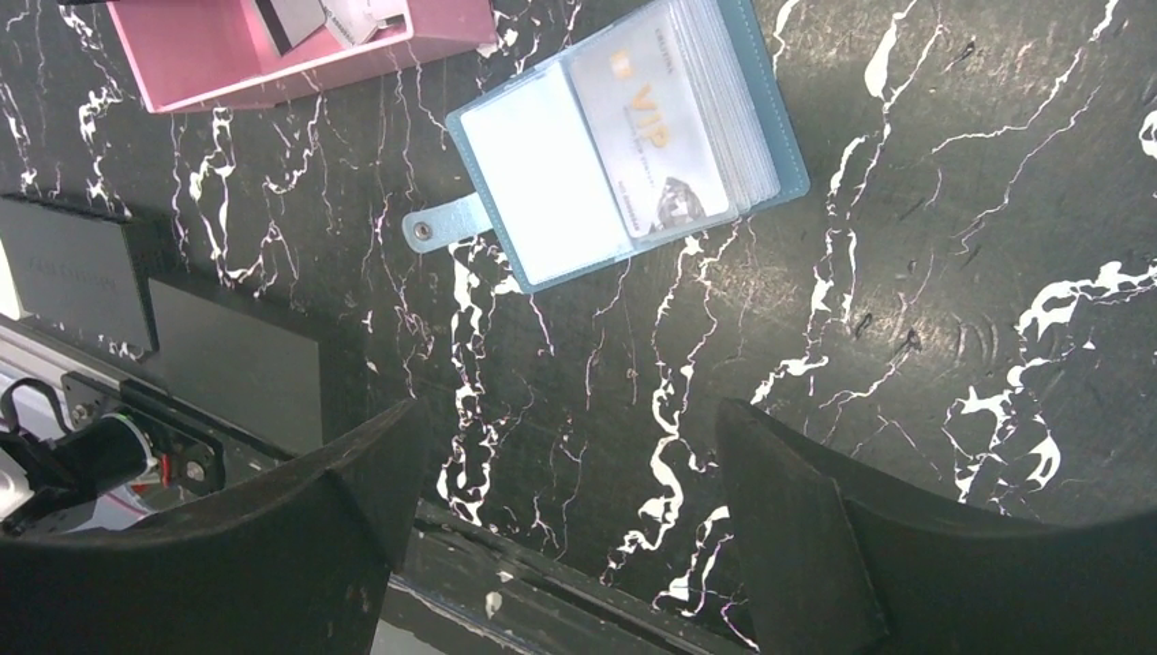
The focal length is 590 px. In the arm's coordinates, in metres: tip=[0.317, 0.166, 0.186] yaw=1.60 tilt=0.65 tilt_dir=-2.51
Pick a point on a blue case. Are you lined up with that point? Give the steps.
Blue case: pixel (460, 219)
Spot straight below the gripper: (706, 263)
Error right in the image ~ -0.134 m
Error up in the image ~ 0.016 m
Image right, in the arm's axes = (cos(yaw), sin(yaw)) = (cos(1.60), sin(1.60)) = (-0.029, 1.000)
Image up, in the arm's axes = (-sin(yaw), cos(yaw)) = (-1.000, -0.029)
Move = error right * image right + error up * image up = -0.134 * (-0.029, 1.000) + 0.016 * (-1.000, -0.029) = (-0.012, -0.134) m
Target = tip + move = (0.317, 0.166) + (-0.012, -0.134) = (0.305, 0.032) m
Length of the move = sqrt((-0.012)**2 + (-0.134)**2) = 0.135 m
Lined up (within 0.02 m)? 0.135 >= 0.02, so no
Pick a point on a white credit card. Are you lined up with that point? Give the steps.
White credit card: pixel (628, 67)
Spot straight below the gripper: (706, 263)
Error right in the image ~ -0.034 m
Error up in the image ~ 0.090 m
Image right, in the arm's axes = (cos(yaw), sin(yaw)) = (cos(1.60), sin(1.60)) = (-0.029, 1.000)
Image up, in the arm's axes = (-sin(yaw), cos(yaw)) = (-1.000, -0.029)
Move = error right * image right + error up * image up = -0.034 * (-0.029, 1.000) + 0.090 * (-1.000, -0.029) = (-0.089, -0.037) m
Target = tip + move = (0.317, 0.166) + (-0.089, -0.037) = (0.228, 0.129) m
Length of the move = sqrt((-0.089)**2 + (-0.037)**2) = 0.096 m
Lined up (within 0.02 m)? 0.096 >= 0.02, so no
